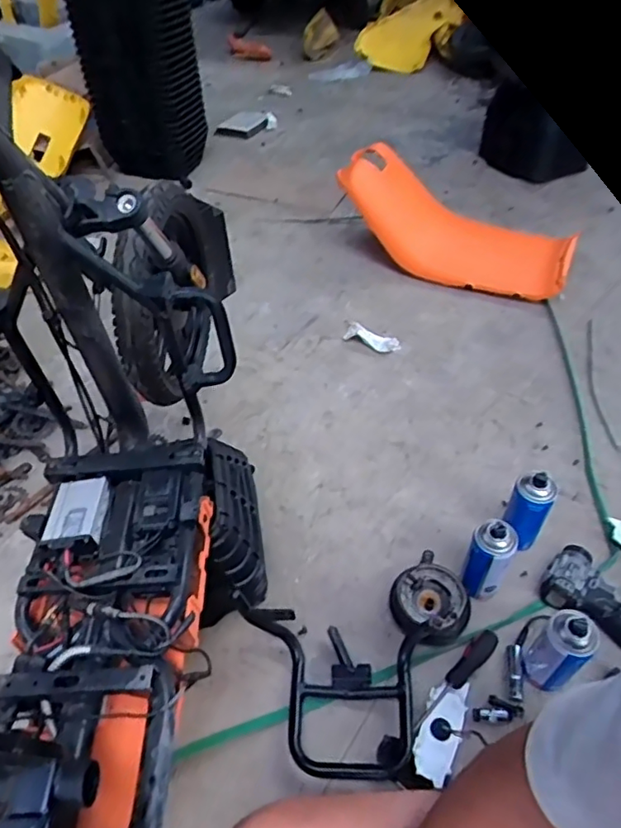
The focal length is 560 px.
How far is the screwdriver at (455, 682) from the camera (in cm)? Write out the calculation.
Edge pixels: (495, 634), (413, 734)
True span across the view ≈ 19.6 cm
Span in pixels = √((495 − 413)² + (734 − 634)²) = 129 px
Distance = focal length × true span / span in pixels = 560 × 19.6 / 129 = 85.1 cm
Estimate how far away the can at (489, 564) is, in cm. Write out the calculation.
Edge pixels: (502, 520), (475, 599)
True span across the view ≈ 13.4 cm
Span in pixels = √((502 − 475)² + (599 − 520)²) = 83 px
Distance = focal length × true span / span in pixels = 560 × 13.4 / 83 = 90.4 cm
